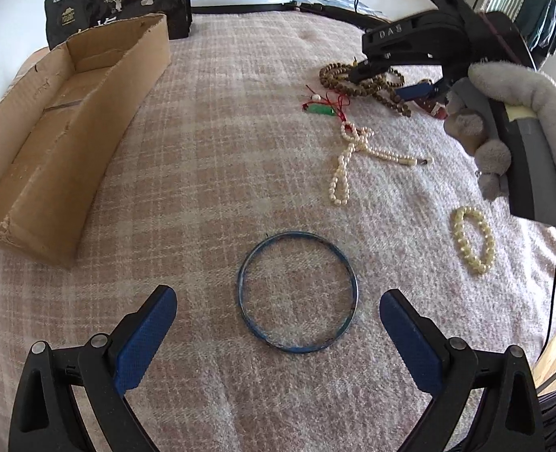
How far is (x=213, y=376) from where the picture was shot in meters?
0.112

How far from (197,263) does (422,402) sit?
17.1 cm

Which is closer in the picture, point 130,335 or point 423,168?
point 130,335

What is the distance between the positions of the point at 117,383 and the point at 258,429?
0.284 ft

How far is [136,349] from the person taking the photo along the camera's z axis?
6.9cm

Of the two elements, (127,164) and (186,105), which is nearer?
(127,164)

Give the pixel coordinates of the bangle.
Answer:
(297,291)

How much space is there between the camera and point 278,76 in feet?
0.735

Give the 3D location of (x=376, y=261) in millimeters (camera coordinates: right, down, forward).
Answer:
(63, 23, 148)

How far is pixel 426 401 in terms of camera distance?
110 millimetres

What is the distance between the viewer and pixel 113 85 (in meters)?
0.124

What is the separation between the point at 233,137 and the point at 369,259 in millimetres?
130

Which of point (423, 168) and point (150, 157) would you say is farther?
point (423, 168)

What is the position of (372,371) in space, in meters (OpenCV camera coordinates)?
(0.055, 0.085, 0.120)

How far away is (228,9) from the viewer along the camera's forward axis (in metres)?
0.311

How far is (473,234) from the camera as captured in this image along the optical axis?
6.72 inches

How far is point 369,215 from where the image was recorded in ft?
0.534

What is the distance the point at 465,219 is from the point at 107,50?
434 millimetres
